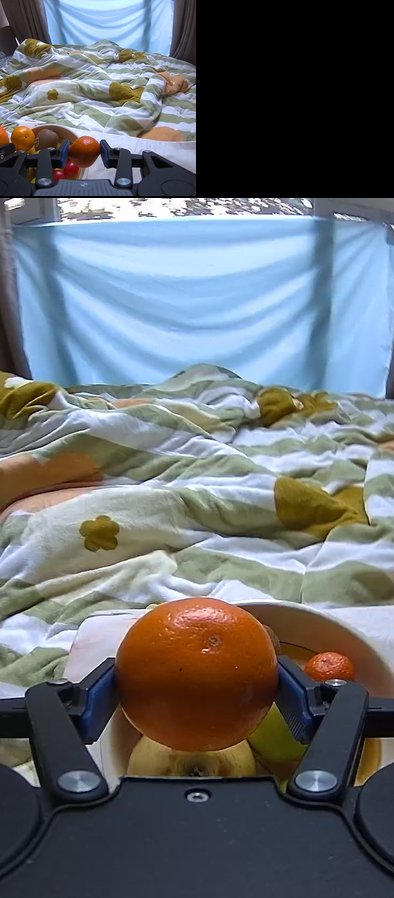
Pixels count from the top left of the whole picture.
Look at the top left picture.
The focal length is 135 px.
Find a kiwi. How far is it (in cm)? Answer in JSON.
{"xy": [47, 138], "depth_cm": 28.2}
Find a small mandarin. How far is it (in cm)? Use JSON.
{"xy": [84, 151], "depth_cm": 12.0}
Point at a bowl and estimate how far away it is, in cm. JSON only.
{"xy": [68, 130], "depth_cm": 30.2}
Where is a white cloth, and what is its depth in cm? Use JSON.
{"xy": [178, 152], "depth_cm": 25.7}
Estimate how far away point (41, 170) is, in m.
0.07
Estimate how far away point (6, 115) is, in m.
0.68
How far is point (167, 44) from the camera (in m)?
1.05
